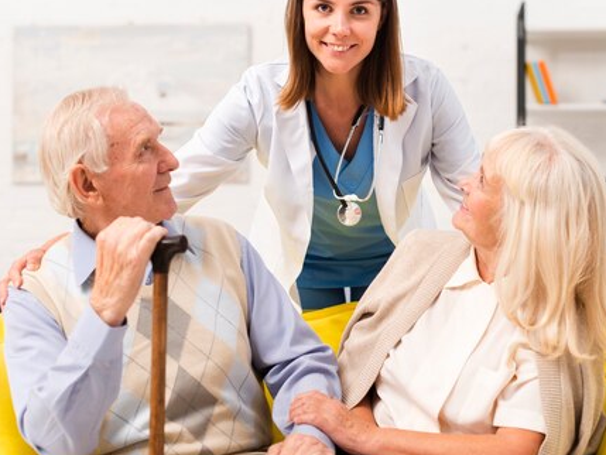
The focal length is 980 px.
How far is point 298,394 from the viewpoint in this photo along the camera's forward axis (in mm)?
1750

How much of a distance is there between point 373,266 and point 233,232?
0.72 m

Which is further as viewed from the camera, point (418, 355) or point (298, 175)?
point (298, 175)

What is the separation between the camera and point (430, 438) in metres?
1.65

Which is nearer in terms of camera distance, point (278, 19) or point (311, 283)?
point (311, 283)

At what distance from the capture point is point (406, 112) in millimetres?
2397

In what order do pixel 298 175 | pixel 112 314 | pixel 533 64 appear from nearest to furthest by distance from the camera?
pixel 112 314, pixel 298 175, pixel 533 64

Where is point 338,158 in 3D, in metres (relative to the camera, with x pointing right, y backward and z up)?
(0.09, -2.44, 0.17)

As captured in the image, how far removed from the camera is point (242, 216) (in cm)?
485

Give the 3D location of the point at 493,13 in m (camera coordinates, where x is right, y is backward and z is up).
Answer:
(0.92, -4.71, 1.03)

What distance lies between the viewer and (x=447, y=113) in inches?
97.1

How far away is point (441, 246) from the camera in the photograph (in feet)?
6.33

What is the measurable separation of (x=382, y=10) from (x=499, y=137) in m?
0.70

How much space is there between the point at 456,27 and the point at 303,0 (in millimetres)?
2555

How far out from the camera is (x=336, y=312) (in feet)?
7.19

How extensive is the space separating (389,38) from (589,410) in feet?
3.49

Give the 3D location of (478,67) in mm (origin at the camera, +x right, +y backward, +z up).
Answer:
(847, -4724, 775)

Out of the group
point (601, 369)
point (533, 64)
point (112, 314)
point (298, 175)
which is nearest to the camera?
point (112, 314)

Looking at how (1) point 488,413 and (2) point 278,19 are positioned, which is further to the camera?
(2) point 278,19

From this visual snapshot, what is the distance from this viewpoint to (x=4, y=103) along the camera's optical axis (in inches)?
193

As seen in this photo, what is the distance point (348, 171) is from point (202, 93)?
2.46 metres

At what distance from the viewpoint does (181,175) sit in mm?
2455

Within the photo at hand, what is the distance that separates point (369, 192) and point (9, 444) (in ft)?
3.55
